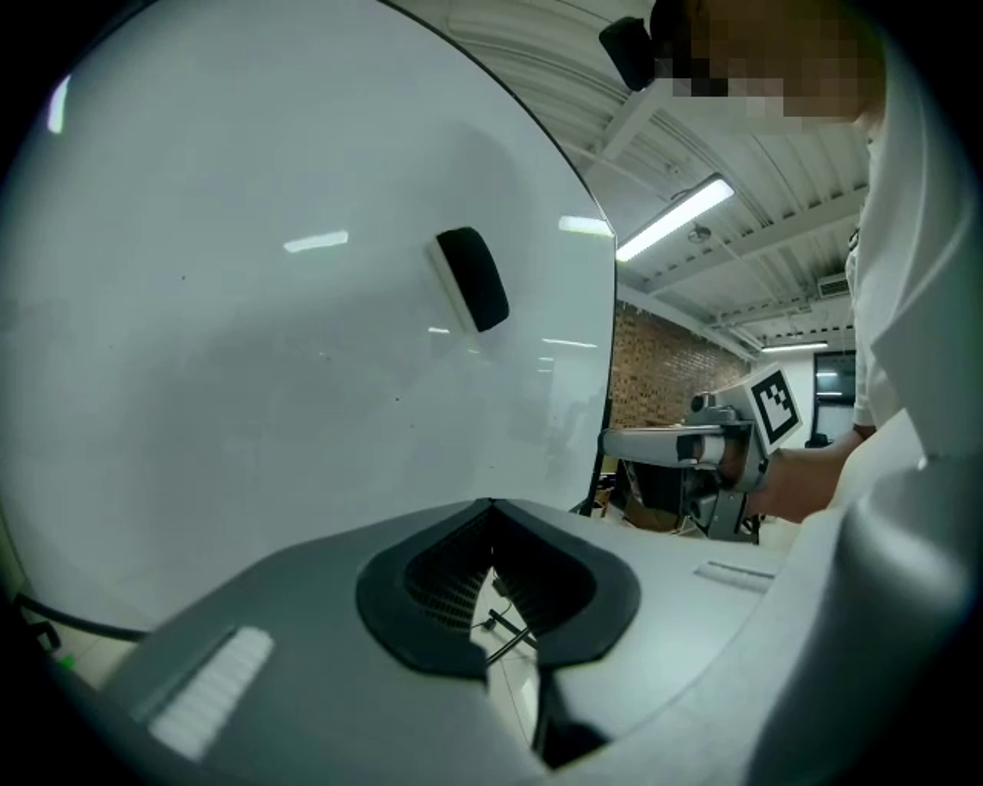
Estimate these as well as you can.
grip width for the eraser located at [472, 278]: 6.2 centimeters
distance from camera to the eraser located at [472, 278]: 23.1 centimeters
